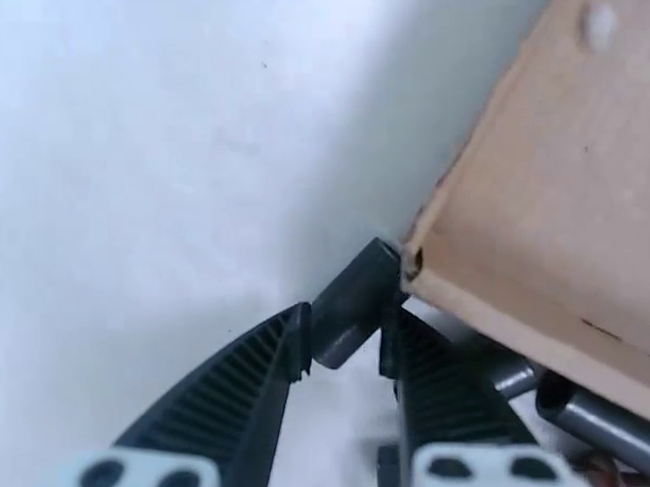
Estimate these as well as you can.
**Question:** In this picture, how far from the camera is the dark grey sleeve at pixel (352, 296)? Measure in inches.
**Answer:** Depth: 5.0 in.

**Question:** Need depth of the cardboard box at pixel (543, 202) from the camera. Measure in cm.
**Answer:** It's 12.4 cm away.

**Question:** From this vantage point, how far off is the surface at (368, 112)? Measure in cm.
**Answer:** Maybe 12.6 cm.

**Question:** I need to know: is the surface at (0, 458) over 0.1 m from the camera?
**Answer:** Yes.

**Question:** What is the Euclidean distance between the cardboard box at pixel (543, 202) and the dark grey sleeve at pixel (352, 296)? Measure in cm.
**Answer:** Somewhere around 5.5 cm.

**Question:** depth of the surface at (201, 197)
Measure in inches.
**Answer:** 5.3 in, roughly.

